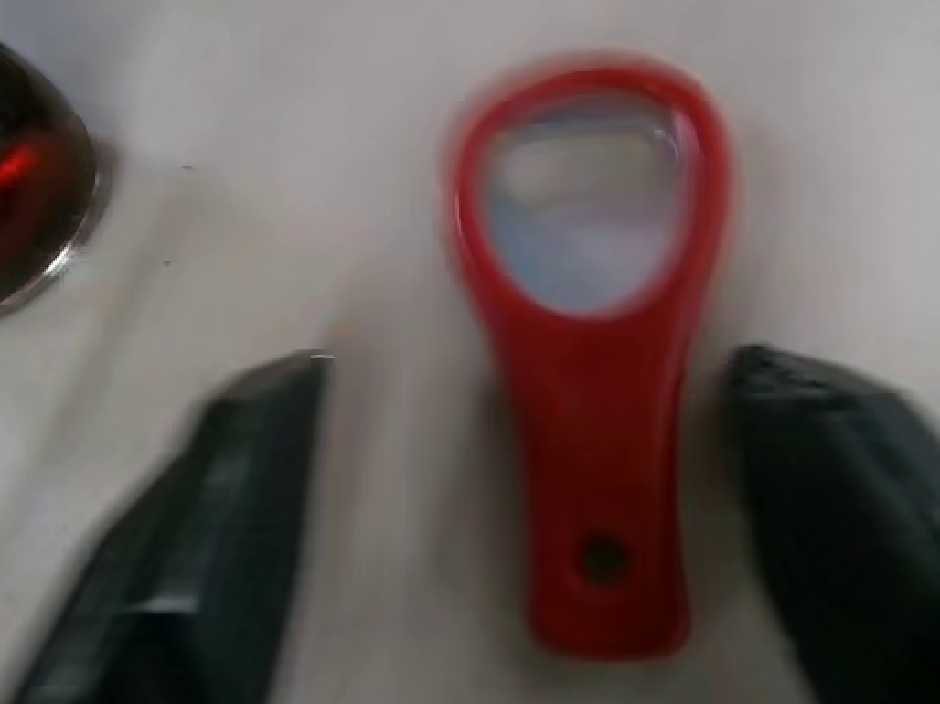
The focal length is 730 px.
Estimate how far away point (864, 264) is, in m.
0.103
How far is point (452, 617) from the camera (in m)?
0.095
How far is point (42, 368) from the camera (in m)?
0.130
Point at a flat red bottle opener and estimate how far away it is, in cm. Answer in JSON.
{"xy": [593, 342], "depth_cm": 9.7}
